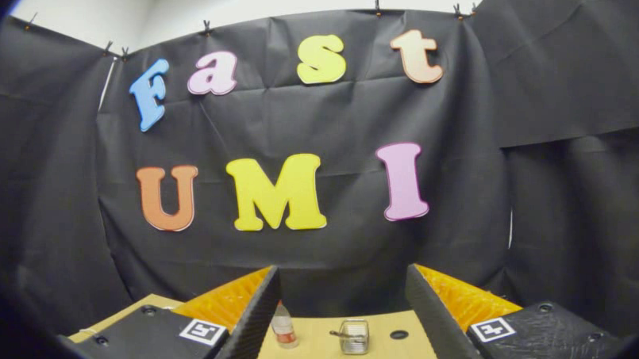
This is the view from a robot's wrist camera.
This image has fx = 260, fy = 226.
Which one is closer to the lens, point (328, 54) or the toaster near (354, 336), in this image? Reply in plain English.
Looking at point (328, 54) and the toaster near (354, 336), the camera sits closer to the toaster near (354, 336).
